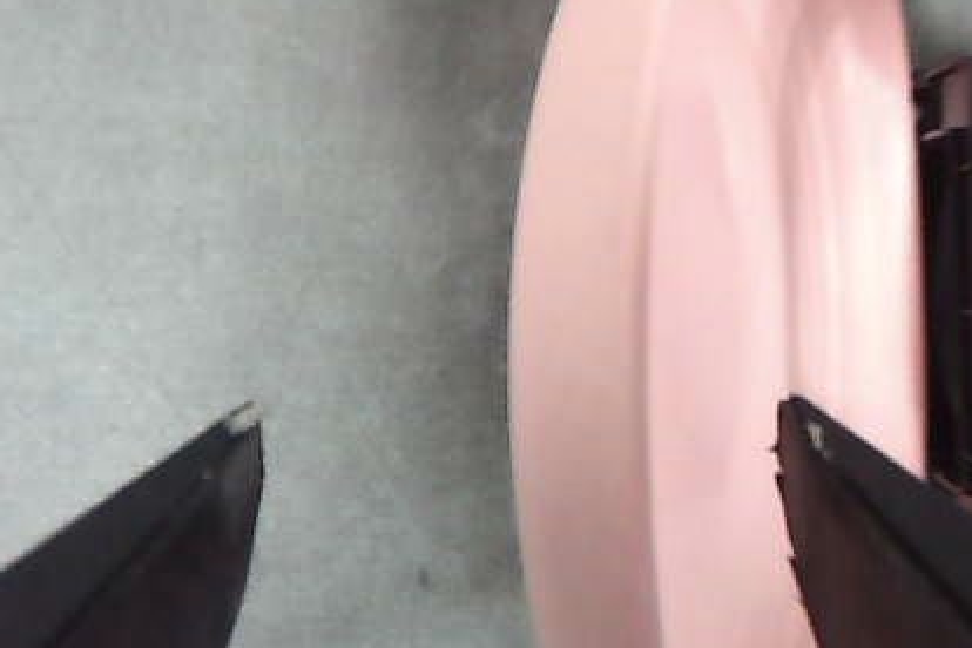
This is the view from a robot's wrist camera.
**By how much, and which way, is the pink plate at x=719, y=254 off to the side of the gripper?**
Looks like 42 mm to the right.

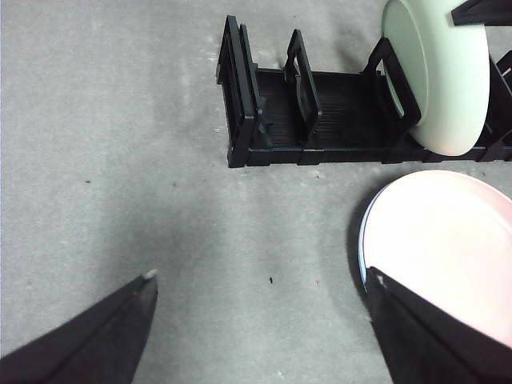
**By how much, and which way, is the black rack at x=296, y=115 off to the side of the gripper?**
Looks like 36 mm to the right.

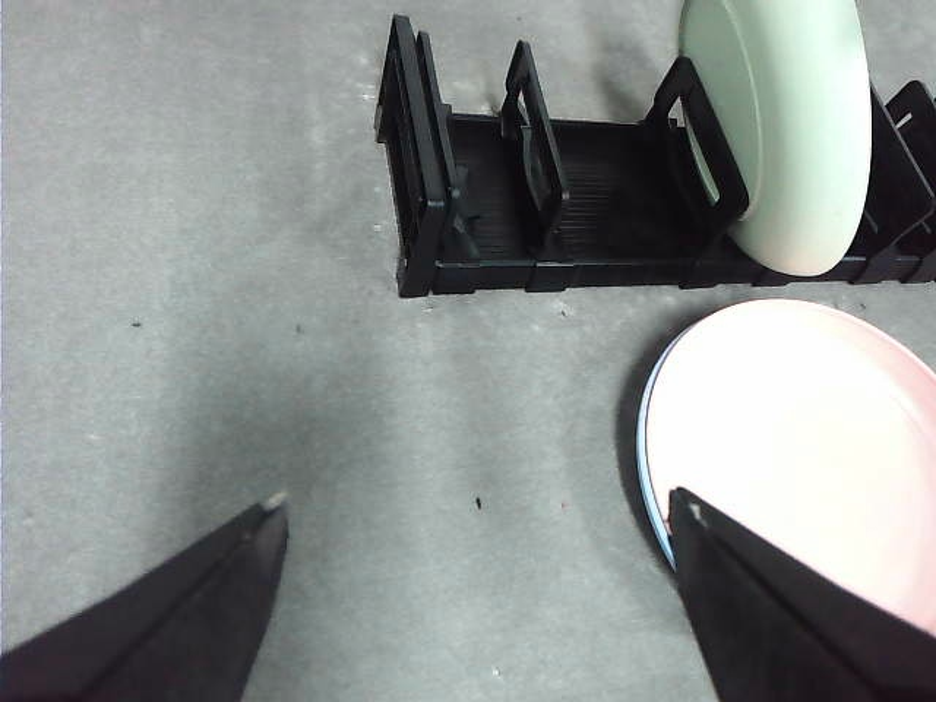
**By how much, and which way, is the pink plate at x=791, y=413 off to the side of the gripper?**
Looks like 179 mm to the right.

